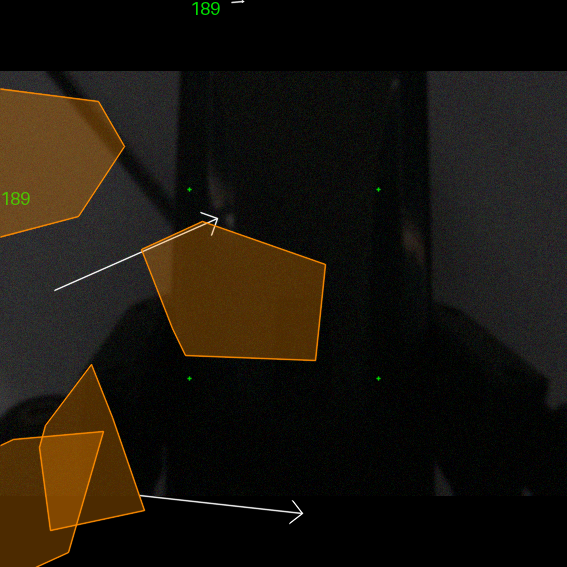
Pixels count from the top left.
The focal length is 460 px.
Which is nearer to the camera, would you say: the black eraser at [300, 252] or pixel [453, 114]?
black eraser at [300, 252]
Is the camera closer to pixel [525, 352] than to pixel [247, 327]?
No
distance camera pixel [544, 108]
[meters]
0.148
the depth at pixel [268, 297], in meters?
0.077
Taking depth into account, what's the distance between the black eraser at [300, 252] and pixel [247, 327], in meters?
0.015
